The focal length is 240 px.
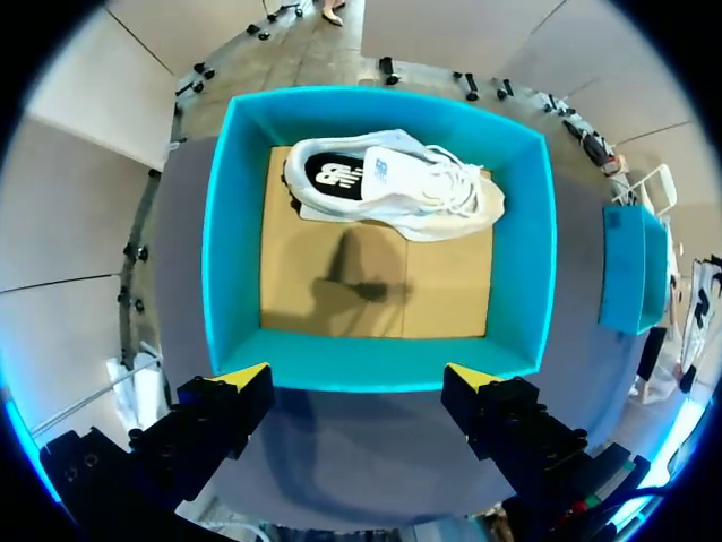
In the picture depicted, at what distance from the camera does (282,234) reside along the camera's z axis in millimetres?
327

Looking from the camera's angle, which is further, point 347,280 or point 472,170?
point 347,280

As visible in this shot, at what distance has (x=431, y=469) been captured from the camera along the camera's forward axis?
369mm

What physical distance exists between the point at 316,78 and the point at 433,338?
1486 mm

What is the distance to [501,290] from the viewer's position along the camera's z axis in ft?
1.035

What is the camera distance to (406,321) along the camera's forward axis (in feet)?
1.126

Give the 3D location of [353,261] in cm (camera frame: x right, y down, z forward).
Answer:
(-1.0, -1.3, 33.5)

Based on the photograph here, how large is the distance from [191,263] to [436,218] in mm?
379

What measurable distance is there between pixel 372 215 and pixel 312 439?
0.392 m

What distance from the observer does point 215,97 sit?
1.047m

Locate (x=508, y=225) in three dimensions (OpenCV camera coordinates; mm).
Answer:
(217, -68, 300)

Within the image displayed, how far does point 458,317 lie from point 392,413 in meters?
0.198

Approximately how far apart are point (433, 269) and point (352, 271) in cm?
11.9

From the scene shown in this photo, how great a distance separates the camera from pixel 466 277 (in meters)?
0.344

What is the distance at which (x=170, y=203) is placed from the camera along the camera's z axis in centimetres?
31.7

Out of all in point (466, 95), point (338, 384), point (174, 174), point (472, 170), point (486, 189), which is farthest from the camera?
point (466, 95)

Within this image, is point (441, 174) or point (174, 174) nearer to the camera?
point (441, 174)

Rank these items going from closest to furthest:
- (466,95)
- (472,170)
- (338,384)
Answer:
(338,384) < (472,170) < (466,95)

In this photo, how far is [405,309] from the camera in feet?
1.122

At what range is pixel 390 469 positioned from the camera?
14.31 inches

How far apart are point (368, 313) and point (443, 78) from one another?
1.576m

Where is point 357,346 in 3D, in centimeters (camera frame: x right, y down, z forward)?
(-0.5, 10.0, 30.5)

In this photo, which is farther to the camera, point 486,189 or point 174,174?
point 174,174
